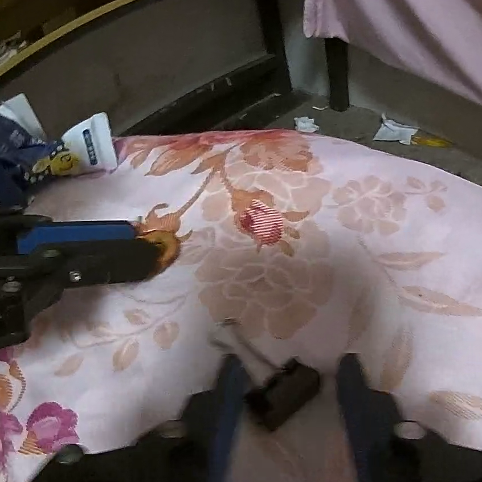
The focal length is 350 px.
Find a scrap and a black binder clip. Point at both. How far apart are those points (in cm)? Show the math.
Scrap: pixel (171, 247), depth ~ 15.8 cm
Black binder clip: pixel (286, 395), depth ~ 11.1 cm
Difference in the image plane ~ 7.5 cm
Depth difference = 15.8 - 11.1 = 4.7 cm
Distance = sqrt(difference in the image plane**2 + depth difference**2) = sqrt(7.5**2 + 4.7**2) = 8.9 cm
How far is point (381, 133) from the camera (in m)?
0.993
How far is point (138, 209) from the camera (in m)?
0.180
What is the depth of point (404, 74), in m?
0.868
